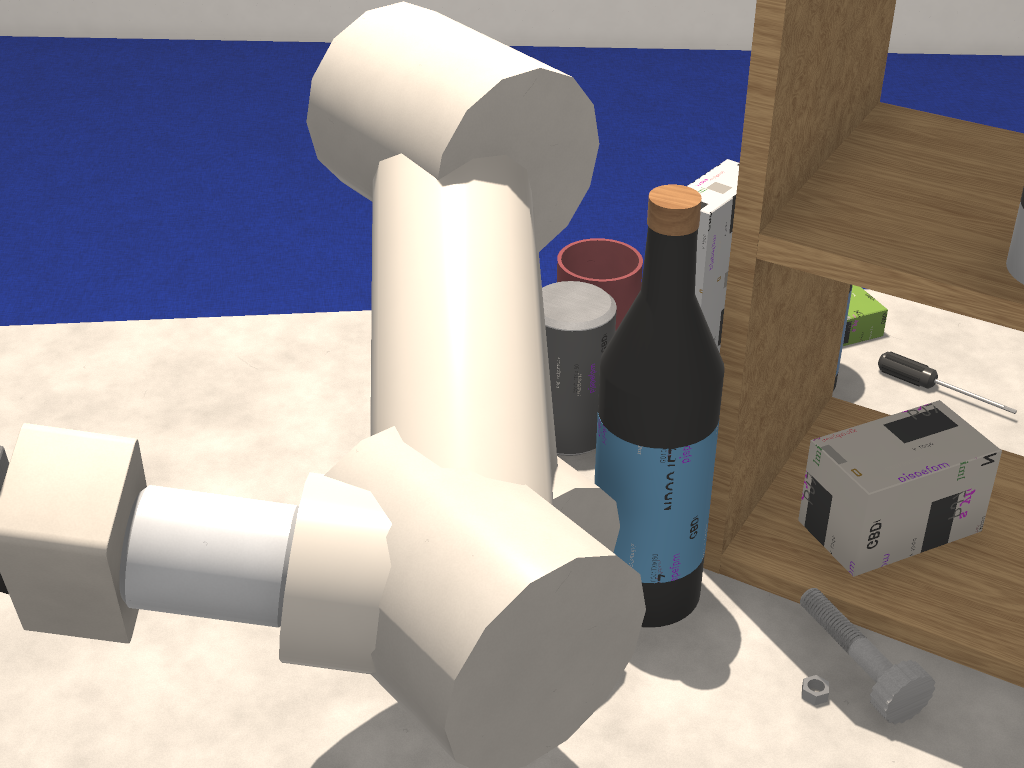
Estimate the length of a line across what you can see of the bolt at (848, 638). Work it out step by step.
Real size ~ 10.6 cm
Opposite edges: (804, 594), (920, 710)
Size in the image = sqrt((920 - 804)**2 + (710 - 594)**2) = 164 px
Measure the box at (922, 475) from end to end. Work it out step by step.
Real size ~ 14.4 cm
Opposite edges: (798, 520), (999, 449)
Size in the image = sqrt((999 - 798)**2 + (520 - 449)**2) = 213 px
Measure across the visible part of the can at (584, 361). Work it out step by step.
Real size ~ 13.1 cm
Opposite edges: (577, 282), (592, 450)
Size in the image = sqrt((592 - 577)**2 + (450 - 282)**2) = 169 px
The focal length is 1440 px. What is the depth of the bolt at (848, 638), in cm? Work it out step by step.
Depth = focal length * real size / size in the image = 1440 * 10.6 / 164 = 93.1 cm
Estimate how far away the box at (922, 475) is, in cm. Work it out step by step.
Depth = focal length * real size / size in the image = 1440 * 14.4 / 213 = 97.4 cm
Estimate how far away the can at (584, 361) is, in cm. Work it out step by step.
Depth = focal length * real size / size in the image = 1440 * 13.1 / 169 = 111.6 cm
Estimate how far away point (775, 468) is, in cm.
105.2
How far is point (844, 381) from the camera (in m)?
1.193
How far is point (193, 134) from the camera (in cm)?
328.4
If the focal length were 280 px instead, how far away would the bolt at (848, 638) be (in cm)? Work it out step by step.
Depth = focal length * real size / size in the image = 280 * 10.6 / 164 = 18.1 cm
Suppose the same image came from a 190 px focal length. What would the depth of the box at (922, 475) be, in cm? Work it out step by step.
Depth = focal length * real size / size in the image = 190 * 14.4 / 213 = 12.8 cm
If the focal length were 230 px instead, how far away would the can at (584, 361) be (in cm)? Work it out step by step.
Depth = focal length * real size / size in the image = 230 * 13.1 / 169 = 17.8 cm
